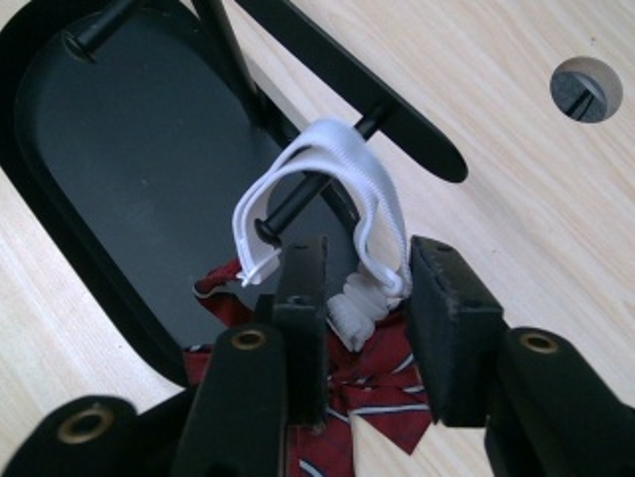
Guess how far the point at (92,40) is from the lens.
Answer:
About 0.109 meters
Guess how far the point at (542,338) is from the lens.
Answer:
About 0.069 meters
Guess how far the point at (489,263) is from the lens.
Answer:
About 0.275 meters
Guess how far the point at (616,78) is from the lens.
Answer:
About 0.295 meters
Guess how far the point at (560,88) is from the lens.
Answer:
About 0.300 meters
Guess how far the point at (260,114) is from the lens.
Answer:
About 0.281 meters
